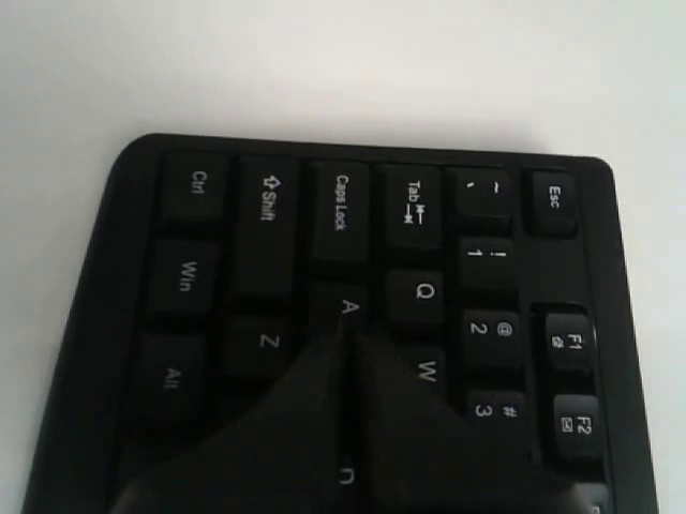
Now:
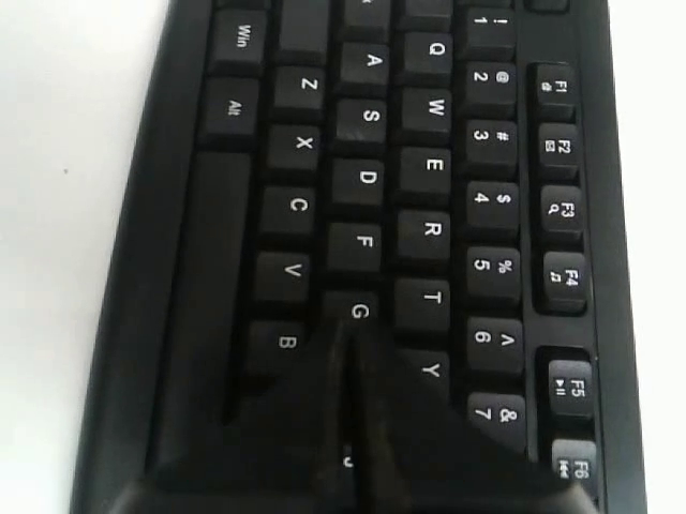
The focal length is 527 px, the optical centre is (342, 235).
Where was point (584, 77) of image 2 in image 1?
[599, 322]
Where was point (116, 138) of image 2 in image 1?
[23, 393]
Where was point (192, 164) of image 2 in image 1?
[116, 456]
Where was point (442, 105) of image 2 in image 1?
[433, 368]
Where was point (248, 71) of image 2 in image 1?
[192, 322]
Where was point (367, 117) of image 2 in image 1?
hidden
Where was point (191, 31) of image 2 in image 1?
[121, 264]
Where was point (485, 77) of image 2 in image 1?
[483, 328]
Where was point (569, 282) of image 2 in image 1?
out of view
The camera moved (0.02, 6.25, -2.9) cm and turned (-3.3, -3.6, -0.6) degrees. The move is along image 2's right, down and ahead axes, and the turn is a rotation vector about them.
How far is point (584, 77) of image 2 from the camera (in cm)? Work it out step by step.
Same point in image 1: (599, 322)
Lens distortion: small
Without the rotation = (599, 322) rotated by (3.3, 3.6, 0.6) degrees = (638, 296)
Shift in y = 296 - 77 = 219 px
Pixels from centre = 296 - 235 = 61 px
Depth = (focal length · move down - pixels from centre · move ahead) / shift = (527 · 6.25 - 61 · (-2.9)) / 219 = (3293.75 - (-176.9)) / 219 = 3470.65 / 219 = 15.8 cm
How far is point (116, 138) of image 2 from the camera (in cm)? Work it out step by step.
Same point in image 1: (23, 393)
Lens distortion: small
Without the rotation = (23, 393) rotated by (3.3, 3.6, 0.6) degrees = (70, 353)
Shift in y = 353 - 138 = 215 px
Pixels from centre = 353 - 235 = 118 px
Depth = (focal length · move down - pixels from centre · move ahead) / shift = (527 · 6.25 - 118 · (-2.9)) / 215 = (3293.75 - (-342.2)) / 215 = 3635.95 / 215 = 16.9 cm
